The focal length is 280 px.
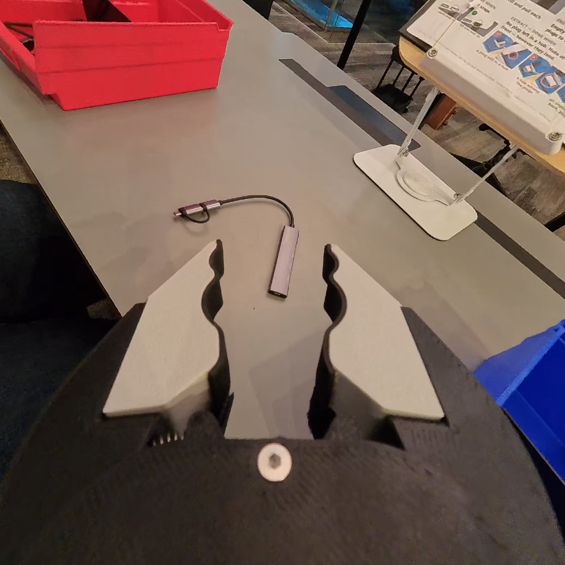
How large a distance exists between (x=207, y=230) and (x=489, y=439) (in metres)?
0.319

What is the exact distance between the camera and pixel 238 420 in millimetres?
241

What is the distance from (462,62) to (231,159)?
1.128 ft

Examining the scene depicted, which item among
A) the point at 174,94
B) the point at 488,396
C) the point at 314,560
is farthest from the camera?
the point at 174,94

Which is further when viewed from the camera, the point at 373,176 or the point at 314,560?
the point at 373,176

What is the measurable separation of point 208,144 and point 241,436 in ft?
1.297

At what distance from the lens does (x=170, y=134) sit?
401 millimetres

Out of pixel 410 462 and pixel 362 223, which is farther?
pixel 362 223

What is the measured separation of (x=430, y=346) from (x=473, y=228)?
542 millimetres

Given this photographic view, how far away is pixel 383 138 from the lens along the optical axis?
1.949 ft

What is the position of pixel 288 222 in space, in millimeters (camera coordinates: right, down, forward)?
(8, -85, 382)

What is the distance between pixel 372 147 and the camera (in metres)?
0.563

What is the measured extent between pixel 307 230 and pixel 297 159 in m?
0.159

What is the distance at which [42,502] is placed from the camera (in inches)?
1.88

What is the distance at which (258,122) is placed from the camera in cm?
48.7

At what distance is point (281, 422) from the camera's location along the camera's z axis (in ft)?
0.822

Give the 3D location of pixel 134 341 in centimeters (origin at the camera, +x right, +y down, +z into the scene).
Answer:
(-4.1, 1.6, 7.7)

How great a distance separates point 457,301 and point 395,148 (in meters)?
0.357

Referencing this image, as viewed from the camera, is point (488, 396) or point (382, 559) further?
point (488, 396)

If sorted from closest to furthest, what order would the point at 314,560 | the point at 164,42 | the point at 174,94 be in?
1. the point at 314,560
2. the point at 164,42
3. the point at 174,94

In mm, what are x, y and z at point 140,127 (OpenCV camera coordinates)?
(-208, -228, 389)

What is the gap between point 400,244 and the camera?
428 millimetres

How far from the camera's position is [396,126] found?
0.647m
